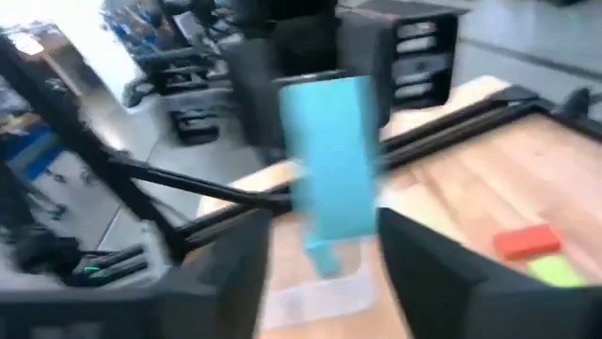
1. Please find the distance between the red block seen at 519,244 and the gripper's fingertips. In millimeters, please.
358 mm
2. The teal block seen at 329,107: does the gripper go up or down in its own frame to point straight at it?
Up
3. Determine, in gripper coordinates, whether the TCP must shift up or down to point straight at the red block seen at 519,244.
Down
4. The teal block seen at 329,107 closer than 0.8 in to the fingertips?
No
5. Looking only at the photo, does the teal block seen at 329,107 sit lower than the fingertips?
No
